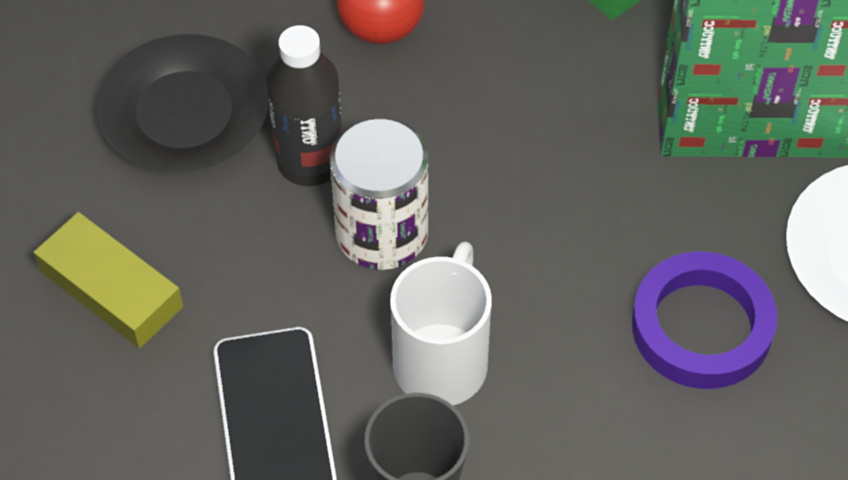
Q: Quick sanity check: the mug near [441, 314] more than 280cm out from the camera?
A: no
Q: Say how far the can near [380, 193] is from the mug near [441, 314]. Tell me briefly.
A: ~11cm
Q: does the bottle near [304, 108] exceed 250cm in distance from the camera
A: no
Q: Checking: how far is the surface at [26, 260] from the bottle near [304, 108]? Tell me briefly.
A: Estimated: 26cm.
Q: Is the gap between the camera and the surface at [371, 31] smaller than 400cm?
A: yes
